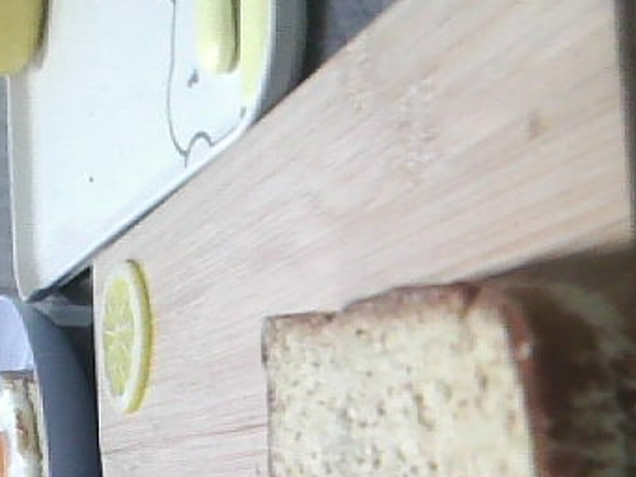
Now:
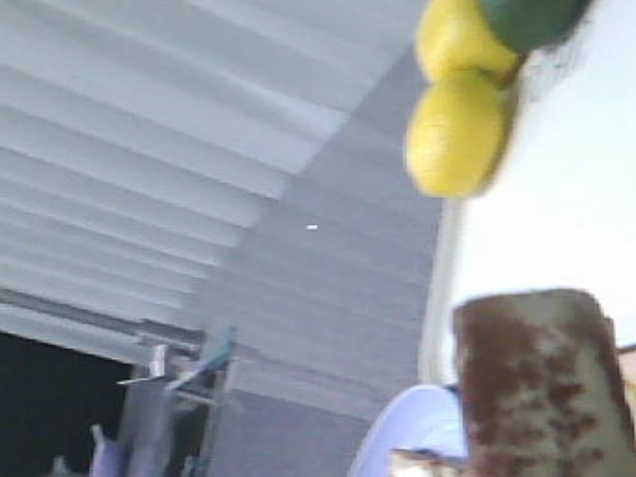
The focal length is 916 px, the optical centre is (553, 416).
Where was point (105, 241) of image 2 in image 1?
out of view
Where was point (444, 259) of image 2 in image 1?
[18, 147]
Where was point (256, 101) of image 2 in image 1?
out of view
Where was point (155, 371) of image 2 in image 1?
out of view
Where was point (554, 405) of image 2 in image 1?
moved
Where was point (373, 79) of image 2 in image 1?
out of view
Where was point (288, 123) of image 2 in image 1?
out of view
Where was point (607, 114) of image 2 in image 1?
out of view
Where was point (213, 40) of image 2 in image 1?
out of view
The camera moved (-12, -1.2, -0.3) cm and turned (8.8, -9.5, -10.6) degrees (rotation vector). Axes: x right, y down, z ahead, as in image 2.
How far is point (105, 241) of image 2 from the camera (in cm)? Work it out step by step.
Same point in image 1: out of view, so can't triangulate
Depth by eye: about 148.8 cm
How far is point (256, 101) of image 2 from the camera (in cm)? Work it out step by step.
Same point in image 1: out of view, so can't triangulate
Depth by eye: about 97.5 cm
